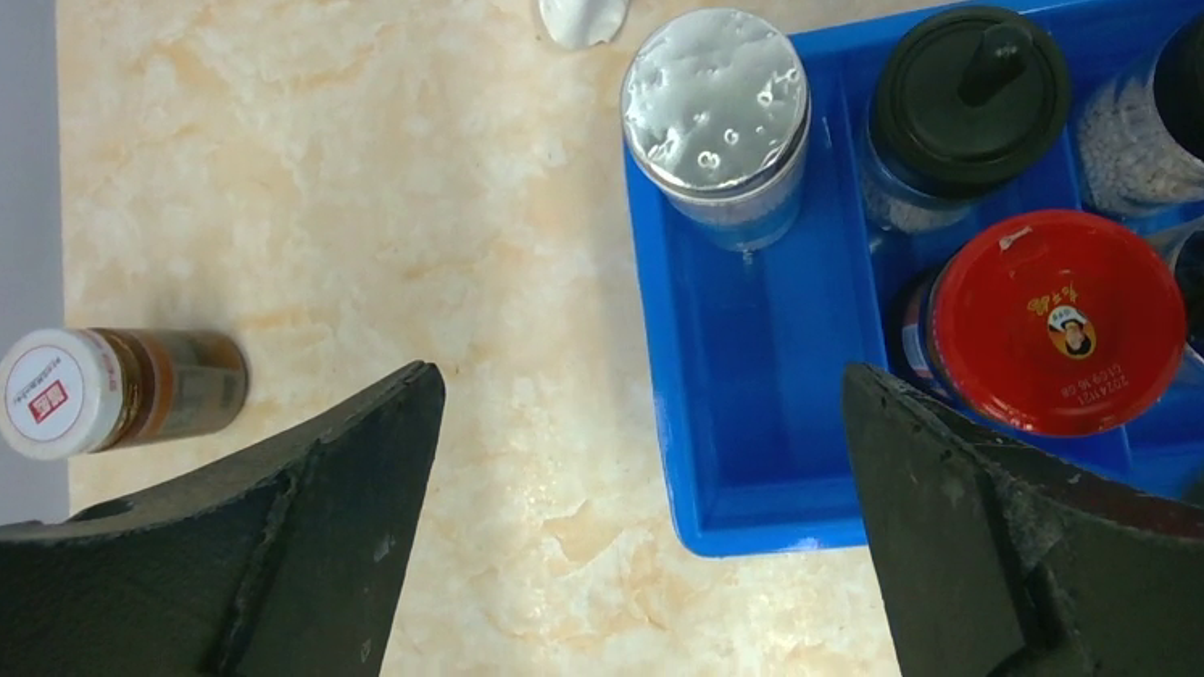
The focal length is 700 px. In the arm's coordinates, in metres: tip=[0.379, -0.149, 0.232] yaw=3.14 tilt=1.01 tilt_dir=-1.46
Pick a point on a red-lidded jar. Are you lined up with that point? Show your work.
Red-lidded jar: pixel (1046, 318)
Spot straight below the gripper: (712, 382)
Error right in the image ≈ 0.107 m
Error up in the image ≈ 0.018 m
Image right, in the arm's axes = (cos(yaw), sin(yaw)) = (cos(3.14), sin(3.14)) = (-1.000, 0.002)
Image up, in the arm's axes = (-sin(yaw), cos(yaw)) = (-0.002, -1.000)
Move = error right * image right + error up * image up = 0.107 * (-1.000, 0.002) + 0.018 * (-0.002, -1.000) = (-0.107, -0.018) m
New position = tip + move = (0.379, -0.149) + (-0.107, -0.018) = (0.272, -0.167) m
Distance to move = sqrt((-0.107)^2 + (-0.018)^2) = 0.109 m
Lined up (within 0.02 m)? 0.109 >= 0.02, so no
